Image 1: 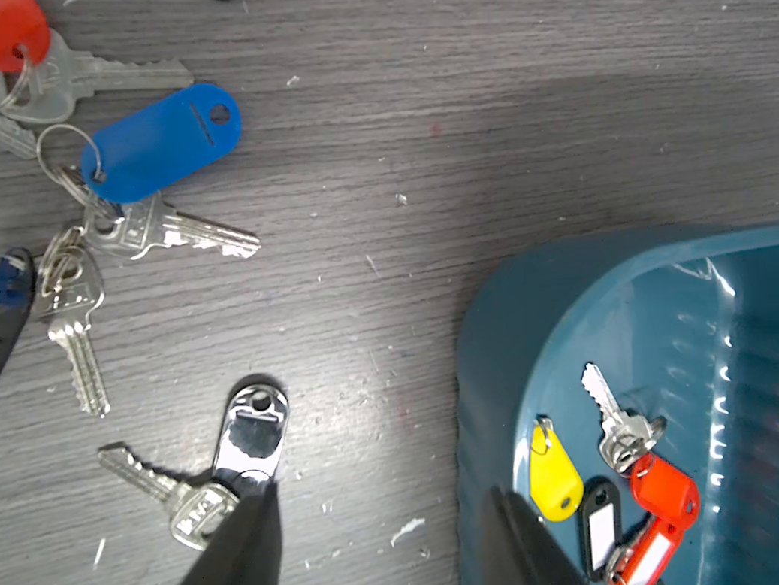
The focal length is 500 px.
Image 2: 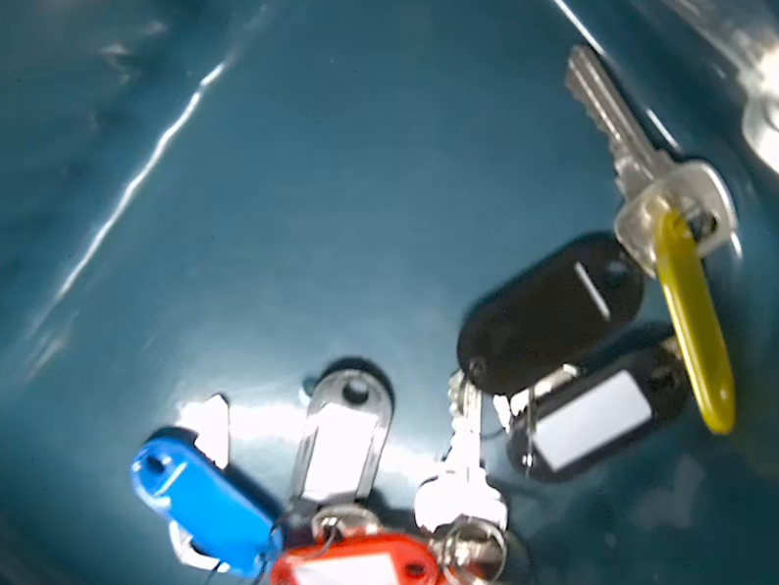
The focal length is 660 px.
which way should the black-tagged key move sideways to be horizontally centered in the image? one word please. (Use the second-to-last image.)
right
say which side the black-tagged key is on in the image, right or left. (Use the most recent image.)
right
